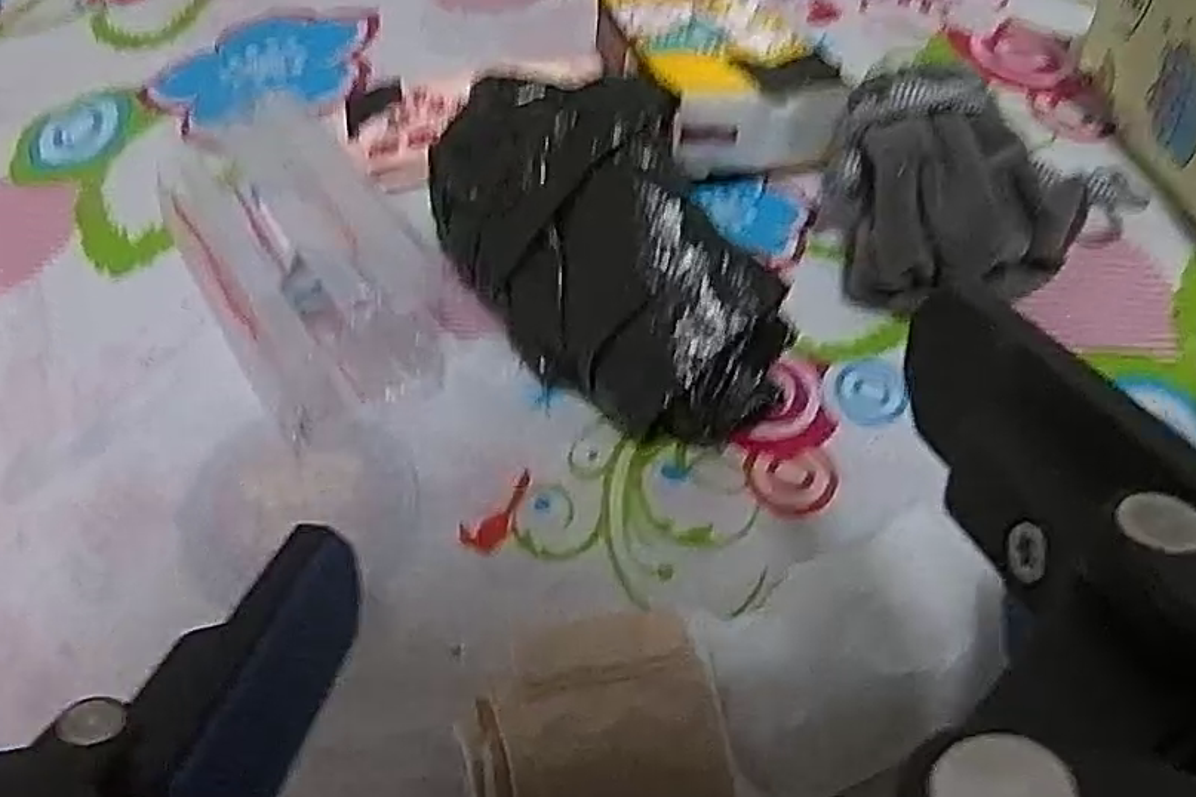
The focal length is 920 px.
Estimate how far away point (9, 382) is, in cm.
17.0
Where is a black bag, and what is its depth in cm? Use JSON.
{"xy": [556, 193], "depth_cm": 17.4}
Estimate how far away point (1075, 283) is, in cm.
20.7
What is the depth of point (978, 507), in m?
0.076
